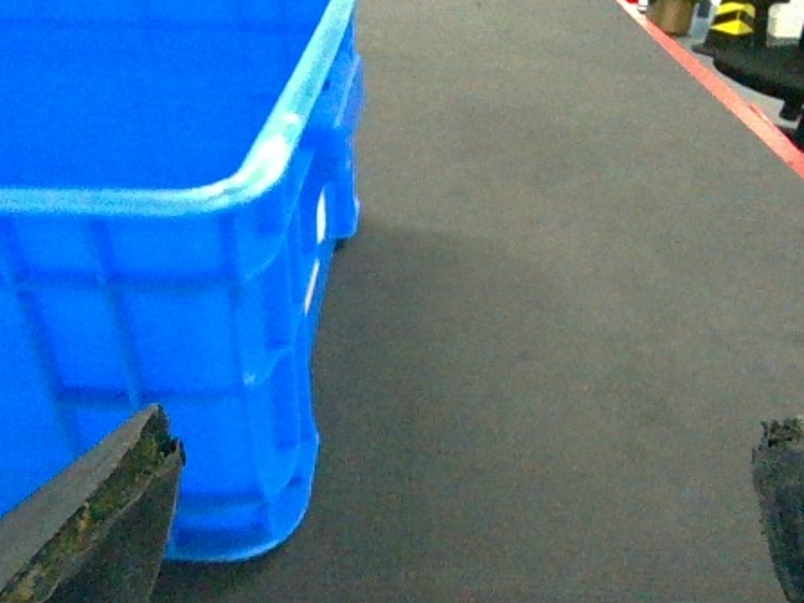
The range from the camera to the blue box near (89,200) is 21 cm.
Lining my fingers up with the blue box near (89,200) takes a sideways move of 10 cm to the left.
